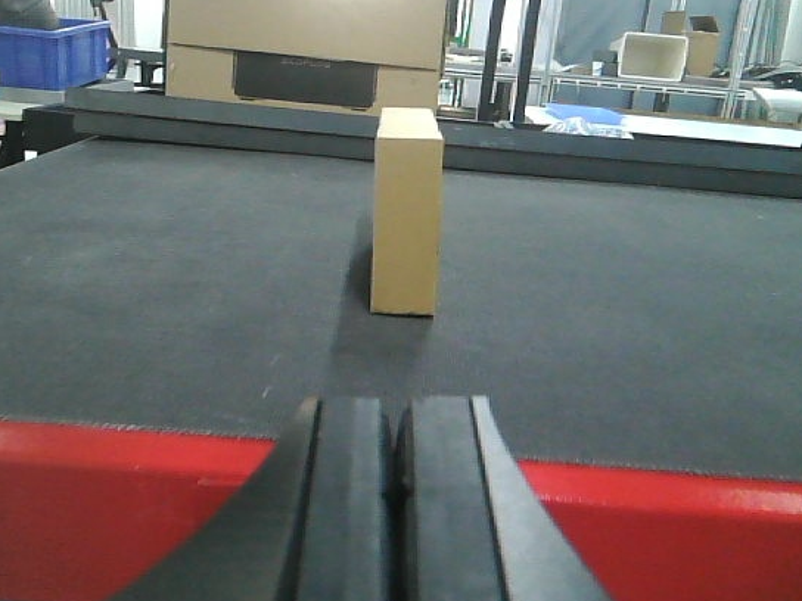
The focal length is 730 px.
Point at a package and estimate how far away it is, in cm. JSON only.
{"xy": [407, 209], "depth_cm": 56.6}
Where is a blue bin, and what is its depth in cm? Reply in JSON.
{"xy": [24, 47], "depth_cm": 181.5}
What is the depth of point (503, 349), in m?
0.568
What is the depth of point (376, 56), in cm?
122.3
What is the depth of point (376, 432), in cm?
10.4
